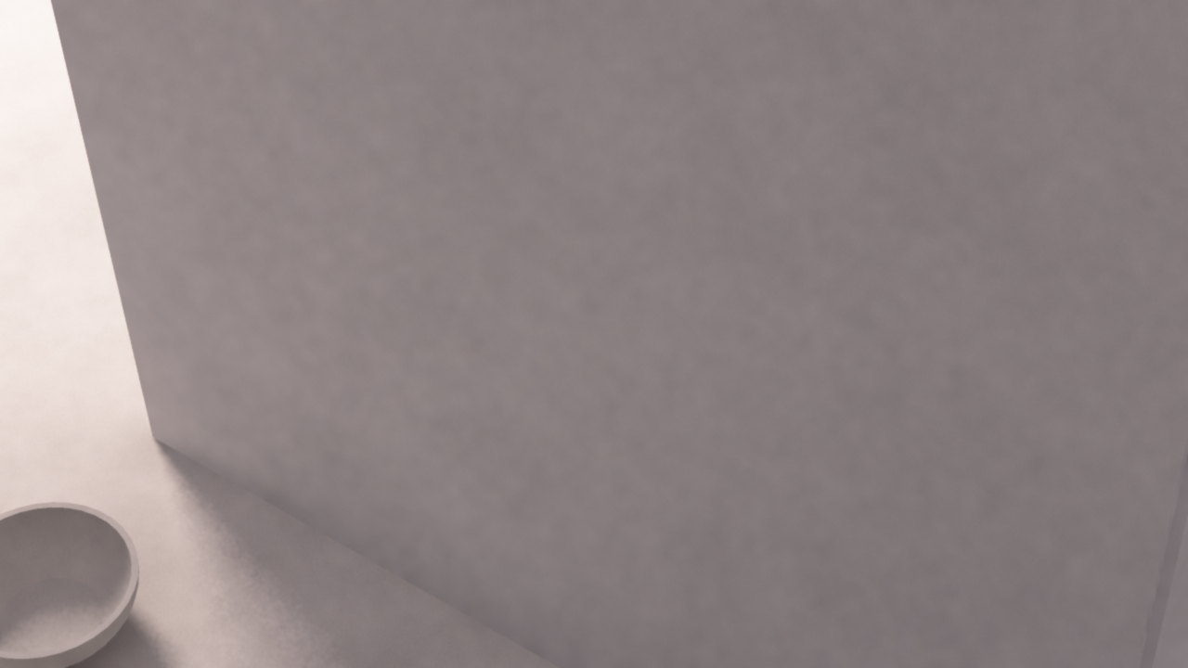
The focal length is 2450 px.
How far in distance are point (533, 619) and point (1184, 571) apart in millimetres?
332

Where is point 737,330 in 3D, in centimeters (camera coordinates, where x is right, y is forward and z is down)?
(4.9, 82.8, -0.1)

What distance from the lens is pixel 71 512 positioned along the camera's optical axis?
3.536 ft

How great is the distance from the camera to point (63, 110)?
131.2 centimetres

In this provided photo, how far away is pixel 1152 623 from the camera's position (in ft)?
2.618

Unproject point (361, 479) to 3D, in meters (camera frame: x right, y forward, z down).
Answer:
(-0.100, 1.051, 0.062)

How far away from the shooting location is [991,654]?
855 millimetres

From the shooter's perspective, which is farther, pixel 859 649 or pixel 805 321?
pixel 859 649

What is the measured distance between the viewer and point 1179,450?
2.409 ft

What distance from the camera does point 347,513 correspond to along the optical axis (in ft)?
3.537

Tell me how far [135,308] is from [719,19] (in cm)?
42.4

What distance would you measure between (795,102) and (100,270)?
1.891ft

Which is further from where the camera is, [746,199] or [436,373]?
[436,373]

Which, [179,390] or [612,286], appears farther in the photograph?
[179,390]

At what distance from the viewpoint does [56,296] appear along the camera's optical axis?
1214 mm

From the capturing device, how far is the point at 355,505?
106.9 centimetres

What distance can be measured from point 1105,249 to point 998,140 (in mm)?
44
